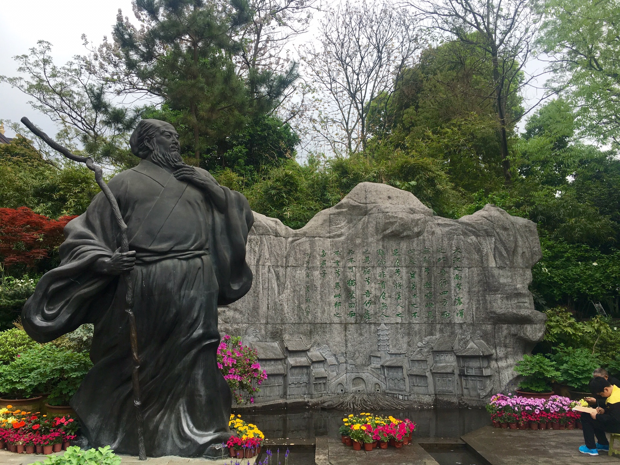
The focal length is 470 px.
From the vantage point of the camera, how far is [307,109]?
15.9 meters

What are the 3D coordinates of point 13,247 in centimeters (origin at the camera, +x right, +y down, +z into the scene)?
(-624, 32, 980)

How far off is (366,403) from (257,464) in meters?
3.93

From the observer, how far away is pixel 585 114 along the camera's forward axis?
11.9 m

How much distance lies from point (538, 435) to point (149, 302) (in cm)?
460

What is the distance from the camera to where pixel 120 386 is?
9.64 ft

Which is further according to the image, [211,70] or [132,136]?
[211,70]

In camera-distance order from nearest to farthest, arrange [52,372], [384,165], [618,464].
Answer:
[618,464], [52,372], [384,165]

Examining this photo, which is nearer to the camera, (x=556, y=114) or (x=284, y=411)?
(x=284, y=411)

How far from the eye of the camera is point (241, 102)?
11945 mm

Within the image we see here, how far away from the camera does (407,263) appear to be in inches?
289

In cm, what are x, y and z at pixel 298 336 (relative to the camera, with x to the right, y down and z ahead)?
(-17, 157, 708)

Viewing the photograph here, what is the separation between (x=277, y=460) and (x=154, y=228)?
2518 mm

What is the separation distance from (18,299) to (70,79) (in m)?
9.19

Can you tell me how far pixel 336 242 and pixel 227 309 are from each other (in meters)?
1.97

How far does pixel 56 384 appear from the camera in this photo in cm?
527

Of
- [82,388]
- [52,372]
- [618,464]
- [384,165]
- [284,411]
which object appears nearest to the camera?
[82,388]

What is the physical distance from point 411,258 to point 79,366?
4.82 metres

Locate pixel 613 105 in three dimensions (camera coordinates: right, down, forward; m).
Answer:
(7.39, -3.09, 11.37)

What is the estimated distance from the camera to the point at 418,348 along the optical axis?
280 inches

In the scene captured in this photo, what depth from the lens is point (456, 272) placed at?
7.27 metres

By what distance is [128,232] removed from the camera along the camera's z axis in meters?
2.97

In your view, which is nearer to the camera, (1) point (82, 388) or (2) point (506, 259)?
(1) point (82, 388)
